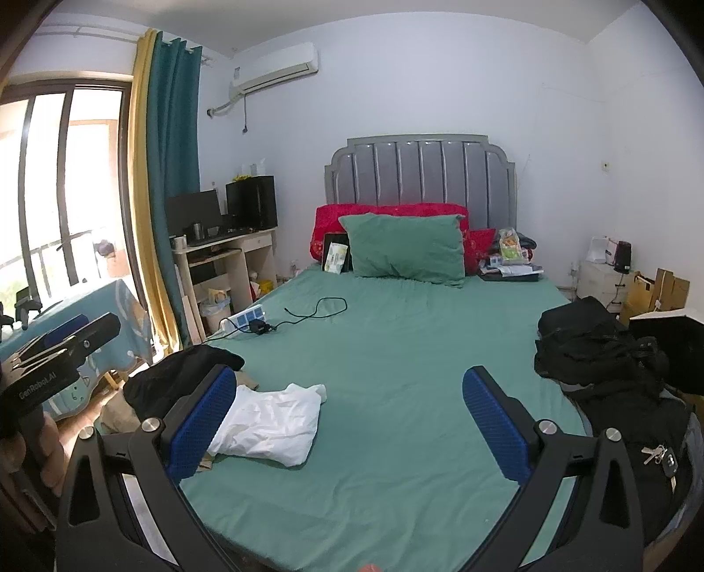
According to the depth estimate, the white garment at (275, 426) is 18.5 inches from the camera.
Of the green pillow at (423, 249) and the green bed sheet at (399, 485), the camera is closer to the green bed sheet.
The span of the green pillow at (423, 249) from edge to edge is 12.2 inches.
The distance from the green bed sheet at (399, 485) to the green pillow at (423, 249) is 42.6 inches.
